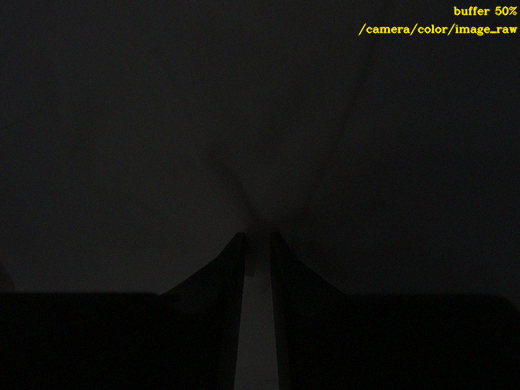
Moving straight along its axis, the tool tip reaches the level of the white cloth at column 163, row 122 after 0.049 meters.
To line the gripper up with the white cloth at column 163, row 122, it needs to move 0.047 meters to the left.
